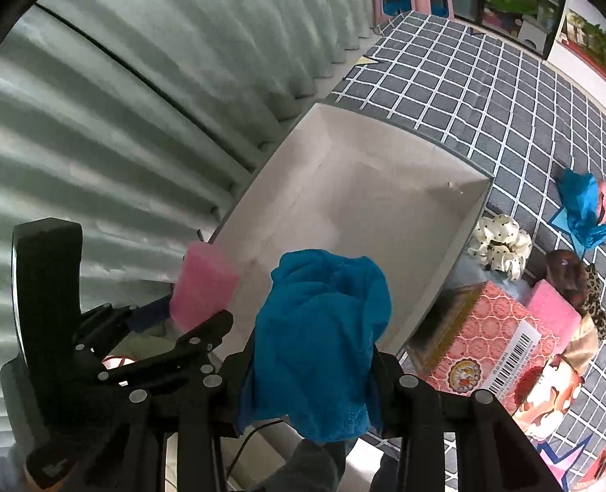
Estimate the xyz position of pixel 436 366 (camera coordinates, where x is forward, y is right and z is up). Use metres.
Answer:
(0.121, 0.078, -0.069)

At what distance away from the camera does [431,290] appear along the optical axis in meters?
0.200

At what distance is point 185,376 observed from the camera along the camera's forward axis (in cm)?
11.1

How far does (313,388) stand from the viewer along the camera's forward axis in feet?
0.277

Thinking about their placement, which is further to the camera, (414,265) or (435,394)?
(414,265)

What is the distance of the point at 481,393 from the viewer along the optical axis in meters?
0.061

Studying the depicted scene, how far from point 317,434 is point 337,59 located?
1335 mm

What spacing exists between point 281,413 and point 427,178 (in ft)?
0.897

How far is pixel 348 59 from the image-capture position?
1.004m

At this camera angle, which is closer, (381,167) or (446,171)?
(446,171)

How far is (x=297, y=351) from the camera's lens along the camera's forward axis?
0.293ft

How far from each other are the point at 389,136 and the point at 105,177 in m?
0.666

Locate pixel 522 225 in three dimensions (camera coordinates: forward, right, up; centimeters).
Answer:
(23.4, 27.9, 3.2)

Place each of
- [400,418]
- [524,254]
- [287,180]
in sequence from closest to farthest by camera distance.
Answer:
[400,418]
[524,254]
[287,180]

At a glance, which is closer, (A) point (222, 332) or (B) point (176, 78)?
(A) point (222, 332)

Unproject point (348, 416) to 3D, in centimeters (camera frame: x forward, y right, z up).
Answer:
(8.3, 1.8, -6.8)

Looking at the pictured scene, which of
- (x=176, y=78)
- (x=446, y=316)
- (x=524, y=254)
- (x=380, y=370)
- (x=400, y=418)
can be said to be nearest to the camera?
(x=400, y=418)

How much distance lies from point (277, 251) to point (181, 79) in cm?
59.5

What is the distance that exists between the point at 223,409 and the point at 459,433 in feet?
0.262

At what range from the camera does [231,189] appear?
39.49 inches

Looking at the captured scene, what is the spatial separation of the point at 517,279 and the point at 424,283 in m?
0.121

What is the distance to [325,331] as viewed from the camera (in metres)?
0.091

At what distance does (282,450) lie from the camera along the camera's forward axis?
0.748 metres
